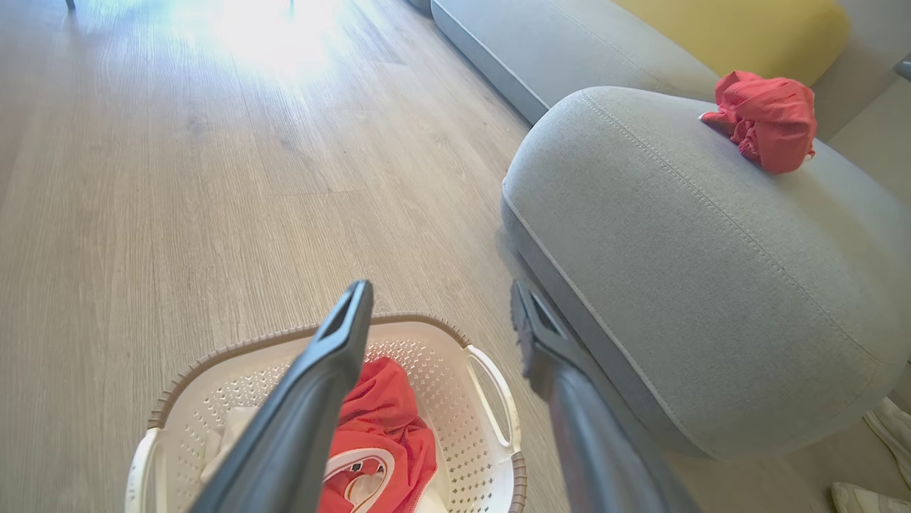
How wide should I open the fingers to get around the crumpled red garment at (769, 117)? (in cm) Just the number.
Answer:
13.5
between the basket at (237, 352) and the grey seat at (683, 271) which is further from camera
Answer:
grey seat
